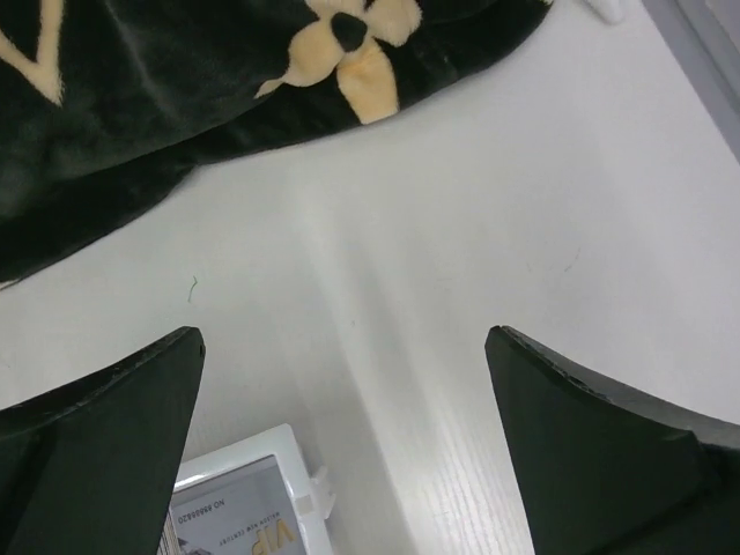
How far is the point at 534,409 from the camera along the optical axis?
0.375ft

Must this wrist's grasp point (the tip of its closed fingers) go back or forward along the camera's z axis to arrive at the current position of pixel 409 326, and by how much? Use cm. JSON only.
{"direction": "forward", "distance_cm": 15.9}

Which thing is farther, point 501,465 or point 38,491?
point 501,465

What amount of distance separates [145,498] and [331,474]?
0.195 m

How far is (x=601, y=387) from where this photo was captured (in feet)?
0.324

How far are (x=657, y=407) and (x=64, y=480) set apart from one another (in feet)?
0.329

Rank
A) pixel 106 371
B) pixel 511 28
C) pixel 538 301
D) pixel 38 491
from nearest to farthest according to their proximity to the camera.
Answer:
1. pixel 38 491
2. pixel 106 371
3. pixel 538 301
4. pixel 511 28

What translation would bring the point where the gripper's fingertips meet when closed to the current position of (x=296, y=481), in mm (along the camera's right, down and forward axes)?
(-24, 72, 67)

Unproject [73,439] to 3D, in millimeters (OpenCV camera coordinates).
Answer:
(-48, 26, 78)

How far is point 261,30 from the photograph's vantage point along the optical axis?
0.262 m

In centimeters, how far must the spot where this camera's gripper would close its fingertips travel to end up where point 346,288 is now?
16.6

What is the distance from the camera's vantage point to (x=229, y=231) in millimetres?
325

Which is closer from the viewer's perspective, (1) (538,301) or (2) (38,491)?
(2) (38,491)

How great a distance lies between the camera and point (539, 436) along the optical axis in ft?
0.368

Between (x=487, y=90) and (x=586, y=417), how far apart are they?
305mm

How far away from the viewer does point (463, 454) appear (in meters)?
0.290

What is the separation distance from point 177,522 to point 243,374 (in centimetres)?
10.1

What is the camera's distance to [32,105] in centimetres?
24.6

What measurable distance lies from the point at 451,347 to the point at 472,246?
0.216ft

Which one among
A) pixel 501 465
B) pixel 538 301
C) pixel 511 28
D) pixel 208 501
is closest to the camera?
pixel 208 501

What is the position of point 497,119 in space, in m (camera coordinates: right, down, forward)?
(0.087, -0.107, 0.344)

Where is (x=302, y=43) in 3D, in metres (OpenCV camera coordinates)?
(-0.038, -0.132, 0.280)

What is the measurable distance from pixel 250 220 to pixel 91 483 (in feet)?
0.839

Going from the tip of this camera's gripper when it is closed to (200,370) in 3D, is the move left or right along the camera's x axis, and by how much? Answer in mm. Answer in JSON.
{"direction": "left", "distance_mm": 42}

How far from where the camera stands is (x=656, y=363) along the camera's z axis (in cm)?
30.2

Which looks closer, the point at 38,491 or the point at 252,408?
the point at 38,491

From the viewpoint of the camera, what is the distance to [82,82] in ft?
0.820
